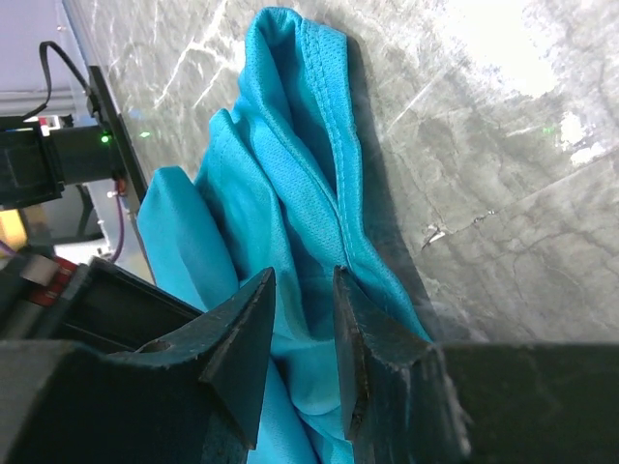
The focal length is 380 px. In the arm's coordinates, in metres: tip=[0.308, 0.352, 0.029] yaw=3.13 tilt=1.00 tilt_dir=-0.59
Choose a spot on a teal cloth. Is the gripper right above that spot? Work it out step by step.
Teal cloth: at (274, 198)
Where the gripper would land: (319, 271)
Error right in the picture ≈ -0.022 m
Error up in the picture ≈ 0.027 m
Picture right, in the arm's axes = (cos(yaw), sin(yaw)) = (cos(3.13), sin(3.13)) = (-1.000, 0.012)
Picture up, in the arm's axes = (-sin(yaw), cos(yaw)) = (-0.012, -1.000)
Move = error right × picture right + error up × picture up = -0.022 × (-1.000, 0.012) + 0.027 × (-0.012, -1.000) = (0.022, -0.027) m
Goal = tip + move = (0.308, 0.352) + (0.022, -0.027) = (0.330, 0.325) m
Length of the move = √(0.022² + (-0.027)²) = 0.035 m
Lined up (within 0.02 m)? 0.035 ≥ 0.02, so no
